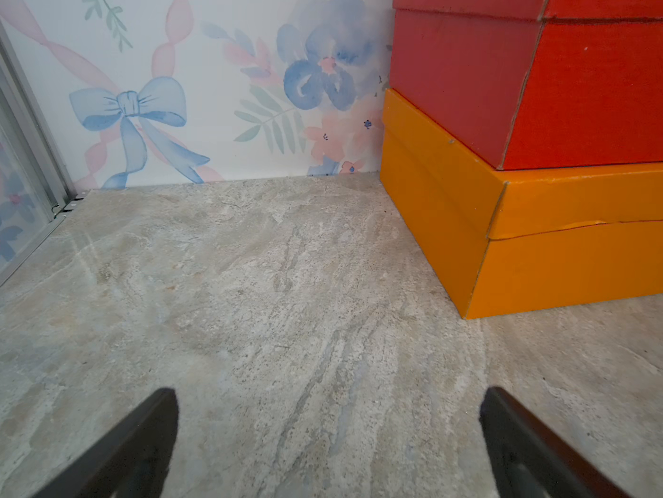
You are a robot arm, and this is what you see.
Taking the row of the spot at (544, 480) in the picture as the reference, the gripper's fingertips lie above it.
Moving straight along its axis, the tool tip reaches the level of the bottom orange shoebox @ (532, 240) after 12.6 centimetres.
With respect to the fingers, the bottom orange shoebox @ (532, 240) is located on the right.
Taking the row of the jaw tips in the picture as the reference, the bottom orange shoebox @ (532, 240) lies above it.
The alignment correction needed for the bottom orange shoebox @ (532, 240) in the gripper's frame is 13.7 centimetres to the right and 2.3 centimetres down.
